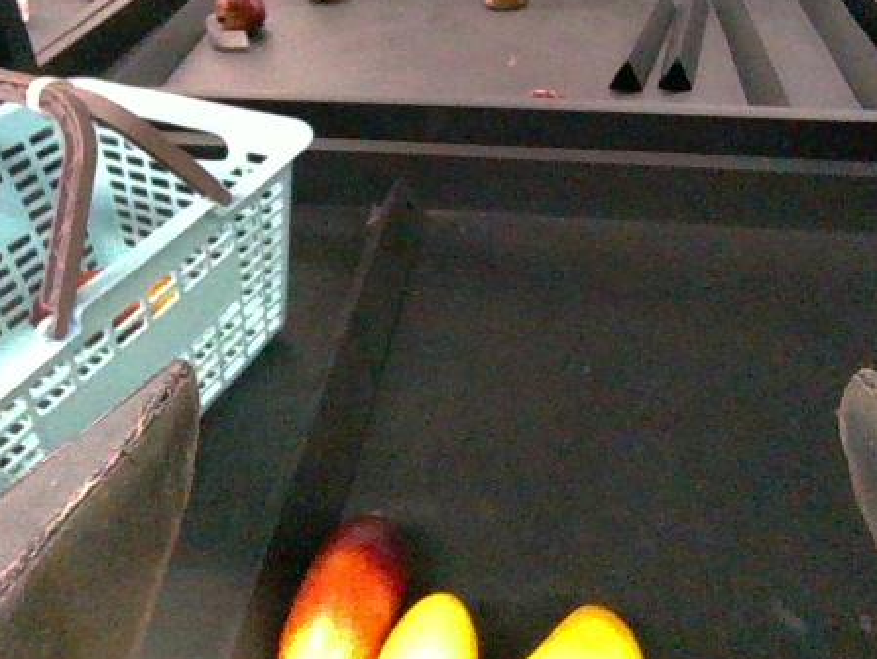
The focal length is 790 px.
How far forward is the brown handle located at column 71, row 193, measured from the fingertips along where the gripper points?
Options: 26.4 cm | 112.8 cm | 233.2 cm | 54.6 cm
26.4 cm
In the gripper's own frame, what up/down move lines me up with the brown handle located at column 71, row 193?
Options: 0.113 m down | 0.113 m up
0.113 m down
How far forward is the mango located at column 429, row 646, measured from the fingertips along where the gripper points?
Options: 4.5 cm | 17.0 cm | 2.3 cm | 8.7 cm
17.0 cm
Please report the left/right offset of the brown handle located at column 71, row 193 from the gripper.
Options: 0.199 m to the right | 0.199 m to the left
0.199 m to the left
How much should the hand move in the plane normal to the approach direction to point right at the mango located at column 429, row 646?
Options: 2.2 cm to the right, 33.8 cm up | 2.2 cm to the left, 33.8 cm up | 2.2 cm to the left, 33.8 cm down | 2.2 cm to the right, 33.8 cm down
2.2 cm to the left, 33.8 cm down
